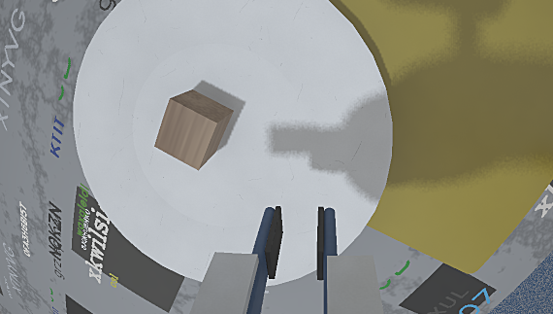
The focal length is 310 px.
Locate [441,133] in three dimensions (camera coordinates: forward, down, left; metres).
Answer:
(0.163, -0.015, -0.097)

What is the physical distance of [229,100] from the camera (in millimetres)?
173

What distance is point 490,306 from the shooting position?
0.21 meters

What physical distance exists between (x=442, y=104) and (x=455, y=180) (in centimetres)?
5.1

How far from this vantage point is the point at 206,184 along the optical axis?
19.5 cm

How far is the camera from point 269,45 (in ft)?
0.51

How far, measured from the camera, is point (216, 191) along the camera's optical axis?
7.69 inches

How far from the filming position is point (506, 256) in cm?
18.6

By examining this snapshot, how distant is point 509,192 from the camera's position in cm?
16.7

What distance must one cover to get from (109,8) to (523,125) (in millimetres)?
281

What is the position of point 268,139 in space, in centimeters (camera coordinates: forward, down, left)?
(17.8, -1.0, 0.5)

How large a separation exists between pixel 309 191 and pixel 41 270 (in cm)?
35.1

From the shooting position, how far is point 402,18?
14.5 centimetres

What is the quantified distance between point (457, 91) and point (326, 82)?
7.8cm
